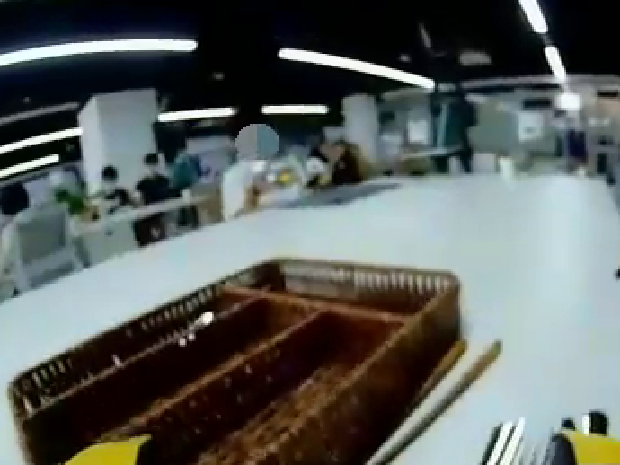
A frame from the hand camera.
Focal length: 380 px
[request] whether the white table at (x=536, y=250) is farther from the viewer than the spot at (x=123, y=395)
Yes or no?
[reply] yes
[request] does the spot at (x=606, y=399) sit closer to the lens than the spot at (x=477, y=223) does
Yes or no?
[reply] yes
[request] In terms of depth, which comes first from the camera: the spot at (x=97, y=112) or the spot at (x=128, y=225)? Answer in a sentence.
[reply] I'd say the spot at (x=128, y=225).
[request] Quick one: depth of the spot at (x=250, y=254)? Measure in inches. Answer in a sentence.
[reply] It's roughly 29.2 inches from the lens.
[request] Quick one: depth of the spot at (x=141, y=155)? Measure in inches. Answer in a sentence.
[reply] The spot at (x=141, y=155) sits about 154.7 inches away.
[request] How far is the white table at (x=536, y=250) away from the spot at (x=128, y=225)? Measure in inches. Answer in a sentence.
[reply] I get 107.1 inches.
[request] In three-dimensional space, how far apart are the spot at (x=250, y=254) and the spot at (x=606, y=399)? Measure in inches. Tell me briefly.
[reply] Looks like 25.5 inches.
